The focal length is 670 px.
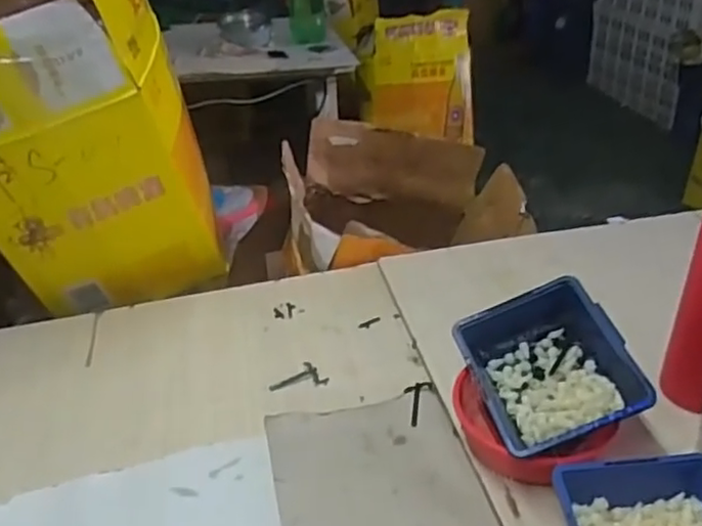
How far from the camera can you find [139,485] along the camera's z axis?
57.7 centimetres

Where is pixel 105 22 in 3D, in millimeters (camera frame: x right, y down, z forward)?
(-240, -236, 651)

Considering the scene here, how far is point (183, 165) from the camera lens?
0.791 meters

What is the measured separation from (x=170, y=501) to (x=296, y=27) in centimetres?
140.5

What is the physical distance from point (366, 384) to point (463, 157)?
0.510m

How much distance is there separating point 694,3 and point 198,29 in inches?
61.84

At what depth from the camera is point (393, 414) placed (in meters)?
0.624

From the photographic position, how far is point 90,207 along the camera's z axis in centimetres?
75.0

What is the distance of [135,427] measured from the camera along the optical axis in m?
0.642

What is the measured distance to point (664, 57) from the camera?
234.0 centimetres

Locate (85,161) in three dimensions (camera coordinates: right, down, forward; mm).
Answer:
(-285, -109, 715)

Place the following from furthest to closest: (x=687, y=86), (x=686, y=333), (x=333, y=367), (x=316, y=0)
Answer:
1. (x=687, y=86)
2. (x=316, y=0)
3. (x=333, y=367)
4. (x=686, y=333)

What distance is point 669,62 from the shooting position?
232.3 cm

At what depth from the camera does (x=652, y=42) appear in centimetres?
241.6

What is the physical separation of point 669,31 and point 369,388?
215.6 centimetres

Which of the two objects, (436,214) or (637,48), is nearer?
(436,214)

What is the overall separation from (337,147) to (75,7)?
45.3cm

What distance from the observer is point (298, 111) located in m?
2.241

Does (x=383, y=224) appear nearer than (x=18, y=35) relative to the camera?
No

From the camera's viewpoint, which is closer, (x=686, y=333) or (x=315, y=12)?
(x=686, y=333)

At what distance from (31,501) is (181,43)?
53.77 inches

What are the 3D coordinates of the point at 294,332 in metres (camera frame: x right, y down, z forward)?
(-0.063, 0.077, 0.740)

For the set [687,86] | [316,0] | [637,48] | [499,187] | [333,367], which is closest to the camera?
[333,367]
